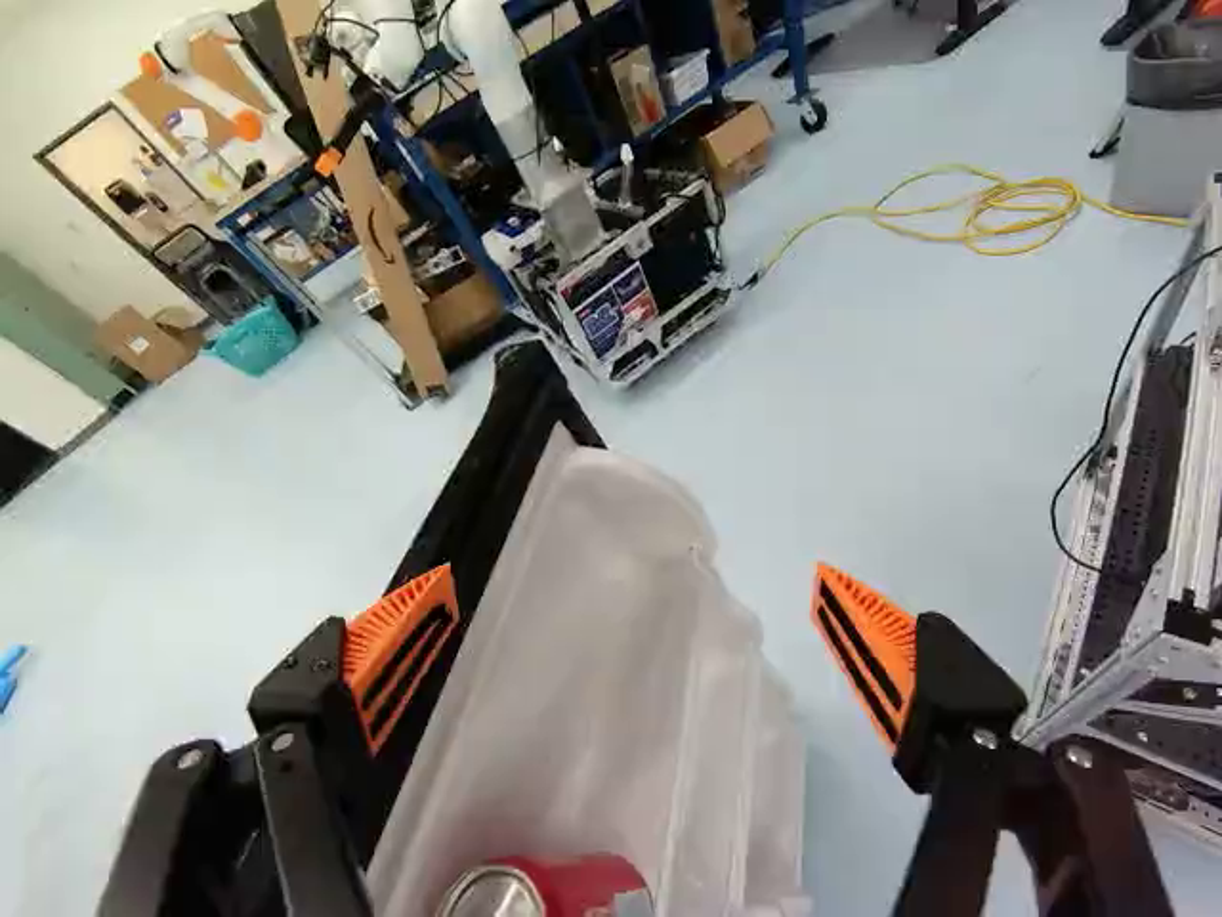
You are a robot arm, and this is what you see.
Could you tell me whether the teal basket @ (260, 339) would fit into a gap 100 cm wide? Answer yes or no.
yes
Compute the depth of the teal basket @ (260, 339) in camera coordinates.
~318.4 cm
